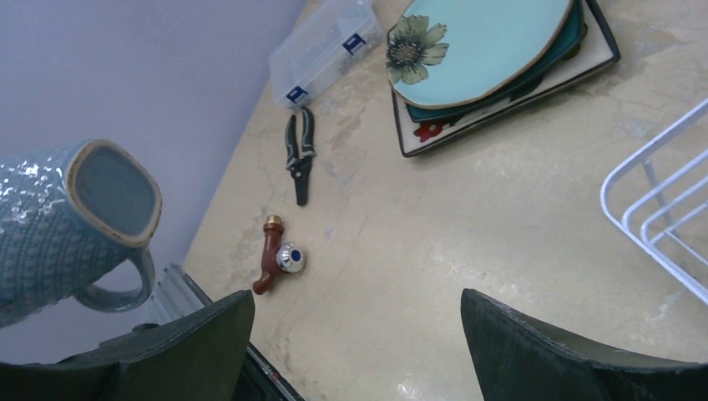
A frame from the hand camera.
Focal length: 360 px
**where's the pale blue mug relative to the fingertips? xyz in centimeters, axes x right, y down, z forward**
(-9.6, -4.0, -2.1)

